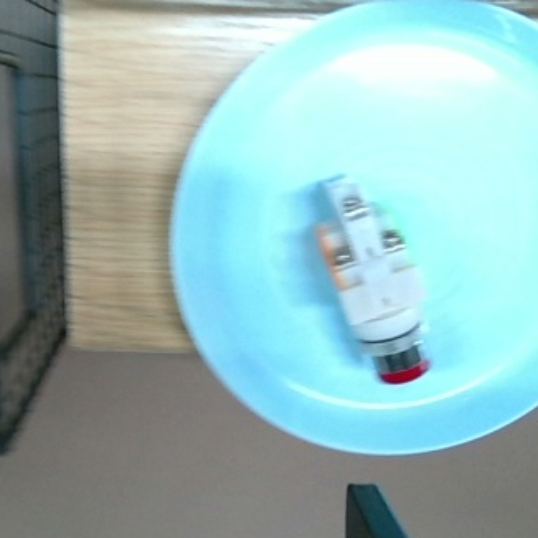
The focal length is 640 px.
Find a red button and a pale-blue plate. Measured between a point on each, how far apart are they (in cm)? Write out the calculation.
Red button: pixel (377, 278), depth ~ 23.3 cm
Pale-blue plate: pixel (494, 104), depth ~ 25.1 cm
Offset in the image plane ~ 8.5 cm
Depth offset = 25.1 - 23.3 = 1.8 cm
Distance = sqrt(offset in the image plane**2 + depth offset**2) = sqrt(8.5**2 + 1.8**2) = 8.7 cm
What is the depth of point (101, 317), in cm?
27.8
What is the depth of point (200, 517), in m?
0.493
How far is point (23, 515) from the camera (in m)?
0.494
